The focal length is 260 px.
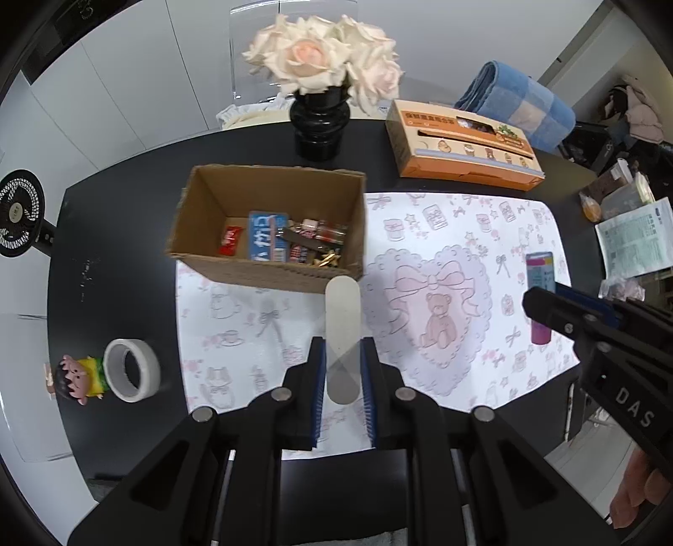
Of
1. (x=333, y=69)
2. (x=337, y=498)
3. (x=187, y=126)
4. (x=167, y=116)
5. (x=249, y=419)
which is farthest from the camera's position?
(x=187, y=126)

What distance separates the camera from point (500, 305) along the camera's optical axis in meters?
0.395

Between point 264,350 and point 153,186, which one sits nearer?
point 264,350

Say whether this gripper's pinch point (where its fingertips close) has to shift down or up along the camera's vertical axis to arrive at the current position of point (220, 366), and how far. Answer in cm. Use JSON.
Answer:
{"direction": "down", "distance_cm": 9.0}

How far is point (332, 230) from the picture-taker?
361 mm

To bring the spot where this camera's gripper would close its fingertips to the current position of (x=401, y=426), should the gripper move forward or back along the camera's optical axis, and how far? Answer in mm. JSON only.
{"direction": "back", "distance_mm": 60}

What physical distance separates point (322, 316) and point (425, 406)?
287 millimetres

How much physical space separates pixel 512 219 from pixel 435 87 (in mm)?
1119

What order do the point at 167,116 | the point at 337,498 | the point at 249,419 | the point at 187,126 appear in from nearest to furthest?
1. the point at 249,419
2. the point at 337,498
3. the point at 167,116
4. the point at 187,126

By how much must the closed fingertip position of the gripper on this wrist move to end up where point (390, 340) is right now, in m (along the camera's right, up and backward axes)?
(0.069, -0.056, -0.229)

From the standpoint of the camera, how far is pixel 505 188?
1.490 feet

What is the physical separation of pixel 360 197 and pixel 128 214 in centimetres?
42.8

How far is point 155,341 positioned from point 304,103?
0.411 meters

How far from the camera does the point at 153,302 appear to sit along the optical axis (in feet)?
1.069

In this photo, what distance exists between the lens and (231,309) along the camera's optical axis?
34.1cm

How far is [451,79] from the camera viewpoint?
985mm

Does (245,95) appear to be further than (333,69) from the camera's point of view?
Yes

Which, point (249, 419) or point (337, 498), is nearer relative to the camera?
point (249, 419)

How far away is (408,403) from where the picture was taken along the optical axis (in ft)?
0.247

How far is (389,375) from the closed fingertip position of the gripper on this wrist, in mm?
39

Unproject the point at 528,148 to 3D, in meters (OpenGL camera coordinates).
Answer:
(0.413, 0.287, -0.411)

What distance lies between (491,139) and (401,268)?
1.071ft

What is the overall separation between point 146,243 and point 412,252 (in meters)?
0.443

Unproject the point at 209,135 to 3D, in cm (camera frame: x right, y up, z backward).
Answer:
(-25.7, 27.5, -39.7)

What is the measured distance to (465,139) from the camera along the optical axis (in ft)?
1.230

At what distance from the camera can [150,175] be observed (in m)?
0.367

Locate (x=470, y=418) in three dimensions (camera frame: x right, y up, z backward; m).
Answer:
(0.041, -0.046, -0.067)
